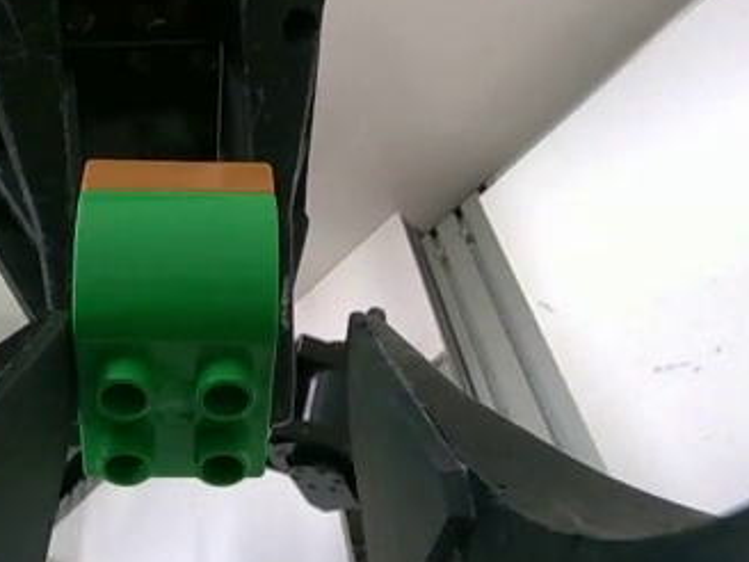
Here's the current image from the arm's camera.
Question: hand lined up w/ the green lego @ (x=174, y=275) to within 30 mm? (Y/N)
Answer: Y

